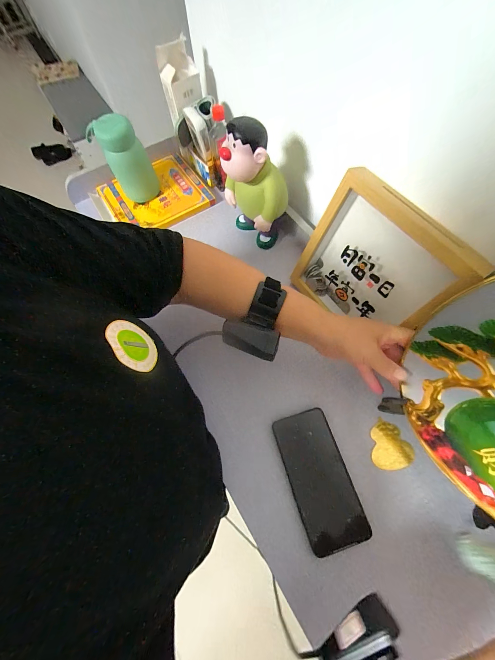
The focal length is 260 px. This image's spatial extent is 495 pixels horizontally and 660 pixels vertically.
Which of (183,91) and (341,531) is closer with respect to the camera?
(341,531)

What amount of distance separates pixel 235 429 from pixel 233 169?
375mm

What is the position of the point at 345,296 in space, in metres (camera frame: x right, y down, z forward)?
(0.147, -0.050, 0.393)

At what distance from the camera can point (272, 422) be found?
385 mm

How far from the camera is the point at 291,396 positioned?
1.316 ft

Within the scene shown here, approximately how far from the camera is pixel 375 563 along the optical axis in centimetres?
31.7

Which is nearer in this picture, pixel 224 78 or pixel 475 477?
pixel 475 477

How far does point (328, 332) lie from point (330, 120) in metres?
0.673

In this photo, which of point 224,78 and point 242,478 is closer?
point 242,478

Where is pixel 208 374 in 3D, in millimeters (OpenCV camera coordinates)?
(-62, 69, 411)

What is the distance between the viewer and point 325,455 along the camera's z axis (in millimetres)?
354

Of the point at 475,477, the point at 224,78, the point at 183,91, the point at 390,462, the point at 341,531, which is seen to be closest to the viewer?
the point at 475,477

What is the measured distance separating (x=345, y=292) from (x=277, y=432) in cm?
22.8

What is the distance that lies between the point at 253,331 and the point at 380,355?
0.144 m

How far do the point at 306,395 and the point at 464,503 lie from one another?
23.9 centimetres

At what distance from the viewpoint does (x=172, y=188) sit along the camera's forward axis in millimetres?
581

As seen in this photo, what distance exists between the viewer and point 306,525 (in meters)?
0.332

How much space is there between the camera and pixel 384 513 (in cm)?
33.7

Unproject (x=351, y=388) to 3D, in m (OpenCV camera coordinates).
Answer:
(0.161, 0.091, 0.406)

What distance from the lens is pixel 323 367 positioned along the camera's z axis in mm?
417

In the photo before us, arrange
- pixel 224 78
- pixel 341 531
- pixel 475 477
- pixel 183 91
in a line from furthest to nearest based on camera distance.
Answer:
pixel 224 78
pixel 183 91
pixel 341 531
pixel 475 477

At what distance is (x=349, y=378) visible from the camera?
0.412 metres
